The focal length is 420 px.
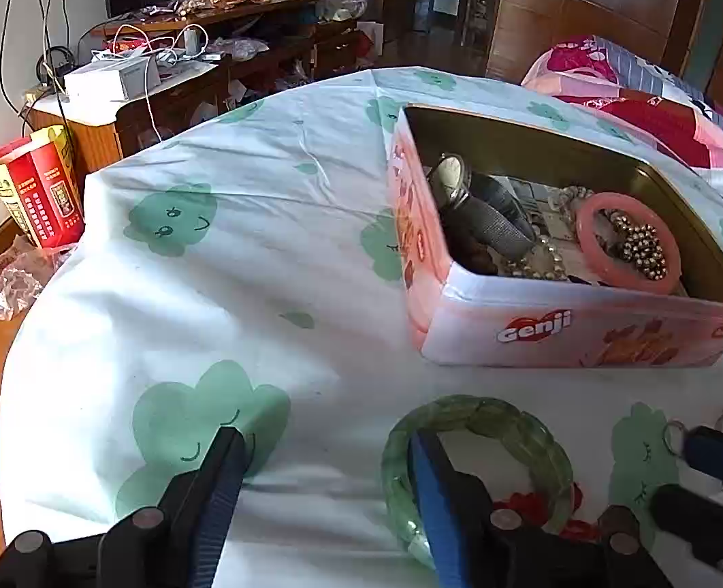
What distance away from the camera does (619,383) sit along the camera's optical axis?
166 millimetres

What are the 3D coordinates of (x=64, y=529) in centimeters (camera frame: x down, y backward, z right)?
(7.3, -9.2, -9.4)

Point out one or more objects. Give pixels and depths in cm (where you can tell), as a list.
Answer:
- pink bangle [628, 241]
- open pink tin [579, 330]: 15.1 cm
- green bangle [483, 416]
- red box [44, 195]: 88.0 cm
- red knotted tassel [523, 505]
- table [197, 283]: 15.7 cm

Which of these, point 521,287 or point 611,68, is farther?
point 611,68

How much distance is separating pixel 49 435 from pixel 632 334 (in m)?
0.24

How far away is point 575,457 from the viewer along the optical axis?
0.14 m

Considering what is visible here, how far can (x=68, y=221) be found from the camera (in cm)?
96.6

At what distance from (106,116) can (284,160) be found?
33.93 inches

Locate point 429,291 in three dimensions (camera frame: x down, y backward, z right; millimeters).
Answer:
(-1, -150, 25)

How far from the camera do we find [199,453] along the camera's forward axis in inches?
4.44

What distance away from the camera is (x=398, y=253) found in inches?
8.13

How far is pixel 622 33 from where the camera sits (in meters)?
2.01

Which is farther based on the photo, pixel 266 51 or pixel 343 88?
pixel 266 51

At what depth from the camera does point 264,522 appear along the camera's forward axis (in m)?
0.10

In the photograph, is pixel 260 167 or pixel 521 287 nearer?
pixel 521 287

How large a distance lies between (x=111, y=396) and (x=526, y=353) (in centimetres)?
15.7

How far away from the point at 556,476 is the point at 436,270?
3.23 inches

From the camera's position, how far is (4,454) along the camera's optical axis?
0.377 ft
